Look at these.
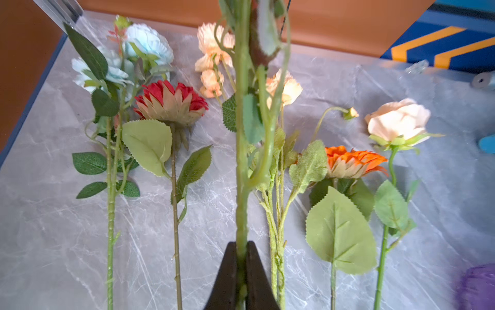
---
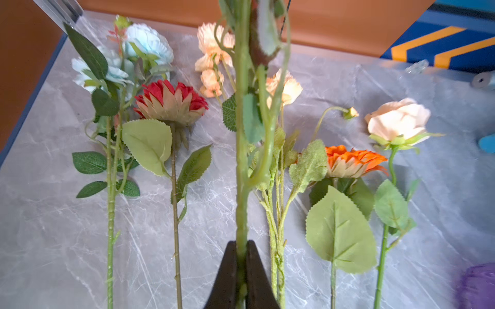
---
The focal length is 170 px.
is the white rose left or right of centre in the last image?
right
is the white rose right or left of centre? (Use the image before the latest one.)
right
